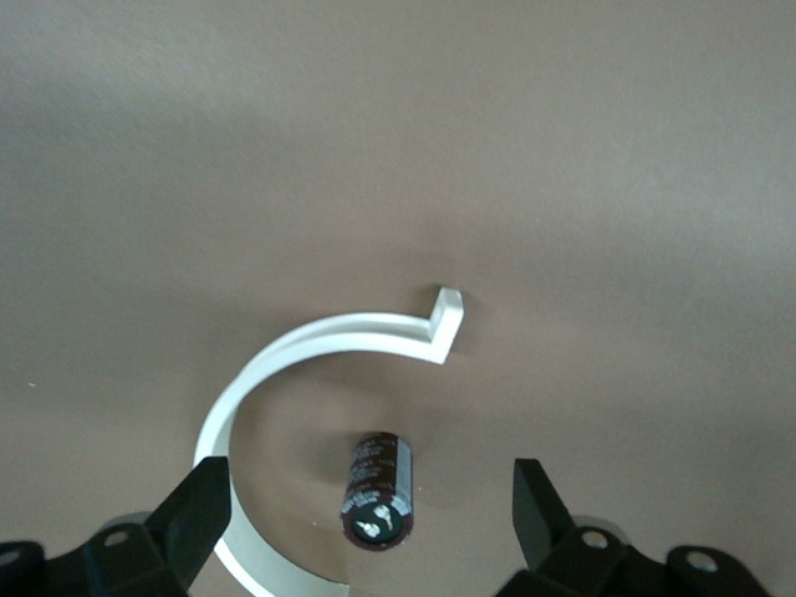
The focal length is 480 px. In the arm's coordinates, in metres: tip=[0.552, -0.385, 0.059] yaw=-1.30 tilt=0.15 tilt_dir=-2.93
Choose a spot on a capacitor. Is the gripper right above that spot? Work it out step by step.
Capacitor: pixel (377, 515)
Where the gripper would land: (381, 403)
Gap right in the image ≈ 0.000 m
Gap up in the image ≈ -0.028 m
Image right, in the arm's axes = (cos(yaw), sin(yaw)) = (cos(-1.30), sin(-1.30)) = (0.267, -0.964)
Image up, in the arm's axes = (-sin(yaw), cos(yaw)) = (0.964, 0.267)
Move = gap right × image right + gap up × image up = 0.000 × (0.267, -0.964) + (-0.028) × (0.964, 0.267) = (-0.027, -0.007) m
Goal = tip + move = (0.552, -0.385) + (-0.027, -0.007) = (0.525, -0.392) m
Length of the move = √((-0.027)² + (-0.007)²) = 0.028 m
Lined up (within 0.02 m)? 0.028 ≥ 0.02, so no
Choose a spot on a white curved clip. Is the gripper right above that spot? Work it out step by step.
White curved clip: pixel (261, 569)
Where the gripper would land: (381, 403)
Gap right in the image ≈ -0.060 m
Gap up in the image ≈ -0.083 m
Image right, in the arm's axes = (cos(yaw), sin(yaw)) = (cos(-1.30), sin(-1.30)) = (0.267, -0.964)
Image up, in the arm's axes = (-sin(yaw), cos(yaw)) = (0.964, 0.267)
Move = gap right × image right + gap up × image up = -0.060 × (0.267, -0.964) + (-0.083) × (0.964, 0.267) = (-0.096, 0.036) m
Goal = tip + move = (0.552, -0.385) + (-0.096, 0.036) = (0.456, -0.349) m
Length of the move = √((-0.096)² + 0.036²) = 0.103 m
Lined up (within 0.02 m)? 0.103 ≥ 0.02, so no
